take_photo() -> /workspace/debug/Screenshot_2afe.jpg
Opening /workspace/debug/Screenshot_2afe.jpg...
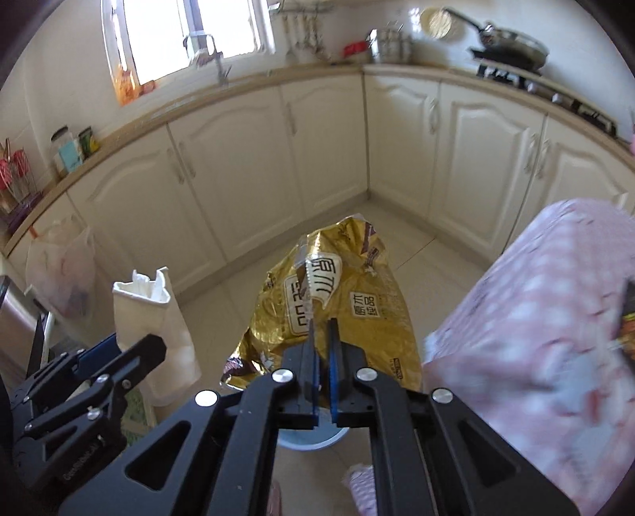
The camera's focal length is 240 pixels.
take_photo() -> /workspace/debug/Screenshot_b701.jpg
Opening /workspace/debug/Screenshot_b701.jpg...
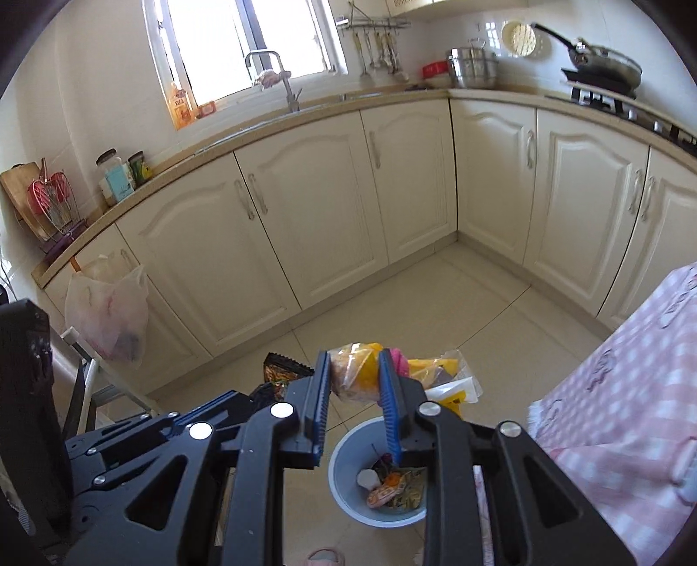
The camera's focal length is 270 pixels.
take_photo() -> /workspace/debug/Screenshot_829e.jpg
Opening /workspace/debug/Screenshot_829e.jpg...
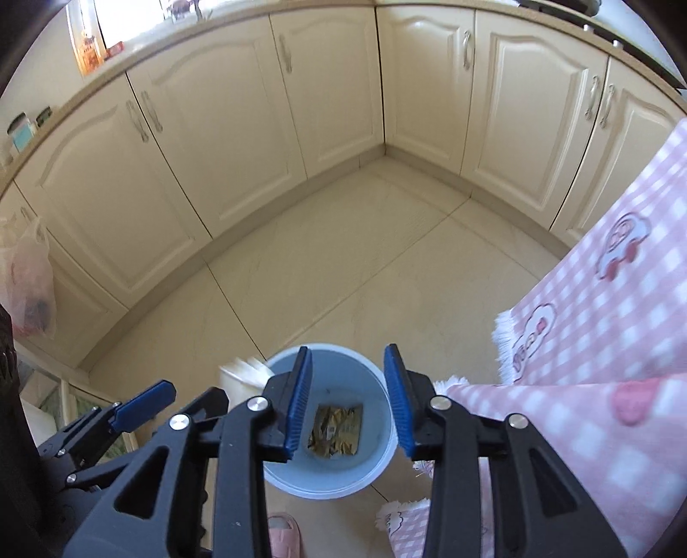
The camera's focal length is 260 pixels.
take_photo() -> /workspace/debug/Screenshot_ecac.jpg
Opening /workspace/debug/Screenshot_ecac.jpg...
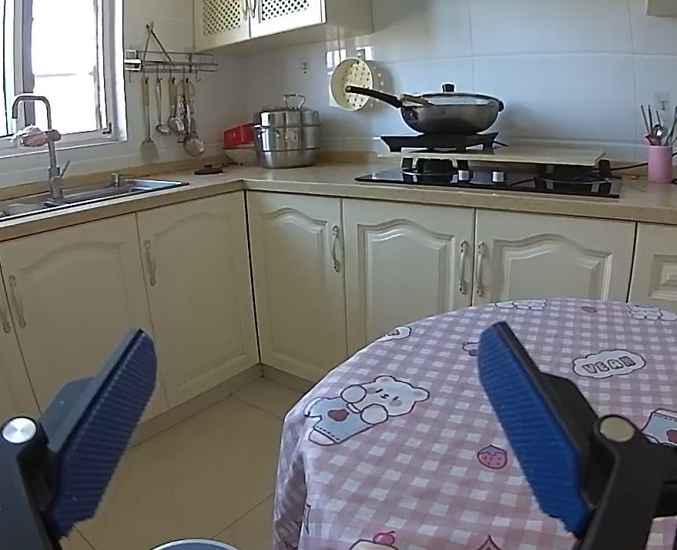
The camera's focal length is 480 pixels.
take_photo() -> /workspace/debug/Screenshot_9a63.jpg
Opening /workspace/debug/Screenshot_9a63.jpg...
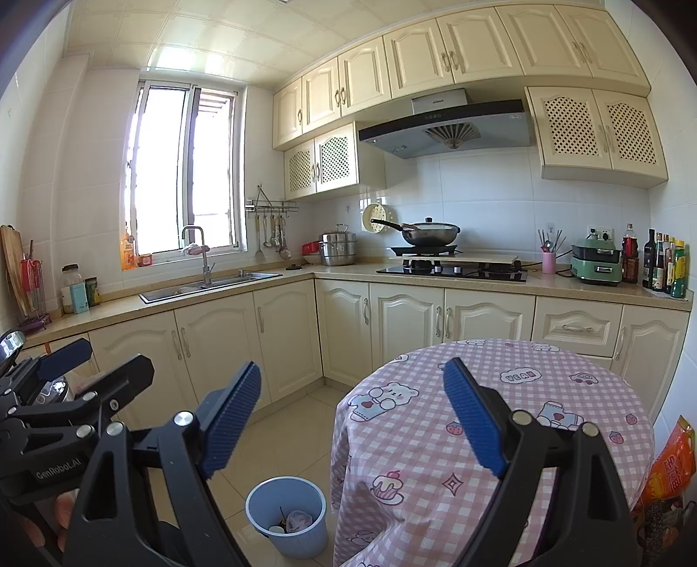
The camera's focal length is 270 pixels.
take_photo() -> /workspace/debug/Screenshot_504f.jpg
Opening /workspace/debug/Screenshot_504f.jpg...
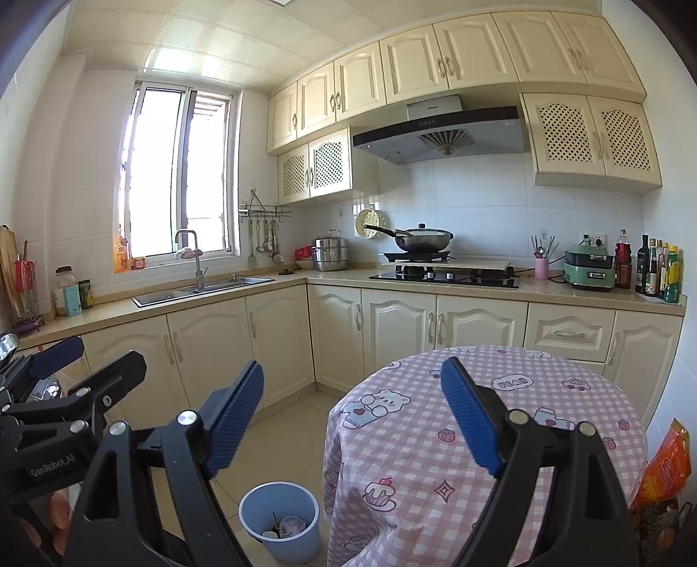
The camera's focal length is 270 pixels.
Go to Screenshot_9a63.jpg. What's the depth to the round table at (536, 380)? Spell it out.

forty-two centimetres

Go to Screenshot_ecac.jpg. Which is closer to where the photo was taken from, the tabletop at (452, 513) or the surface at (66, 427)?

the surface at (66, 427)

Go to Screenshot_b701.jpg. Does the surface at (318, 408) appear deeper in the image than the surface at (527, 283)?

no

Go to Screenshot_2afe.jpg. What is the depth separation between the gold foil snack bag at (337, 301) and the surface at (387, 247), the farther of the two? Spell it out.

ninety-nine centimetres

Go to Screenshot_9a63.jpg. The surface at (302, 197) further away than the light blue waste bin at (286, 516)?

yes

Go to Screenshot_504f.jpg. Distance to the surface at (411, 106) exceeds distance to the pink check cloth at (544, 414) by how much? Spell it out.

eighty-six centimetres

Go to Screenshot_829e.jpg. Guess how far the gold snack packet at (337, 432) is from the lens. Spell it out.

fifty-one centimetres

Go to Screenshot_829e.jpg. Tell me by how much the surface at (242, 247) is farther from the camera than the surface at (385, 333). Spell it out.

twenty-three centimetres

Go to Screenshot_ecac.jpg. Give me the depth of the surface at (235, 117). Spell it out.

two hundred fifteen centimetres

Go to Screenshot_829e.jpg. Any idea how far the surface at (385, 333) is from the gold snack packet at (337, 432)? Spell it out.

twenty-eight centimetres

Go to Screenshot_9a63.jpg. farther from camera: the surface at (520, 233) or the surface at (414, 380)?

the surface at (520, 233)

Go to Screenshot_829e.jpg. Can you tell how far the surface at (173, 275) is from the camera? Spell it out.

eighty centimetres

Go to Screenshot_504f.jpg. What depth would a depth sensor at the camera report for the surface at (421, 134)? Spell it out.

one hundred fourteen centimetres

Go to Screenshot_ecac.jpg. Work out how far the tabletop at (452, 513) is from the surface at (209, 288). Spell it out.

one hundred thirty-three centimetres

